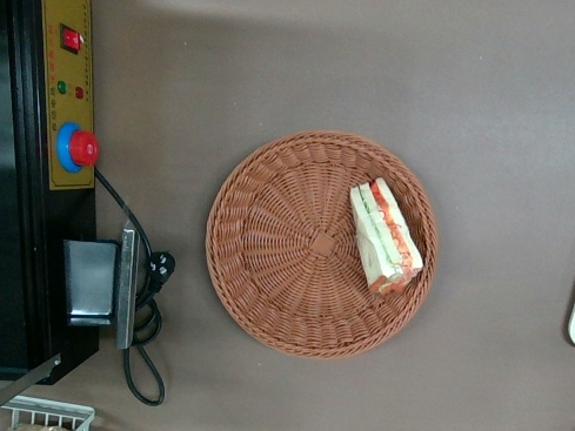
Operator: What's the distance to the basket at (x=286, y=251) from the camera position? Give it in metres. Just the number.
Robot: 0.610
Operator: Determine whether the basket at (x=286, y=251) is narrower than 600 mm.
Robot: yes
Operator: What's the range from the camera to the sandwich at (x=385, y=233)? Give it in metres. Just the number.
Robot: 0.536
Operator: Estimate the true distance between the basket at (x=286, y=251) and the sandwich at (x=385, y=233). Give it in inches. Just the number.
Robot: 5.8
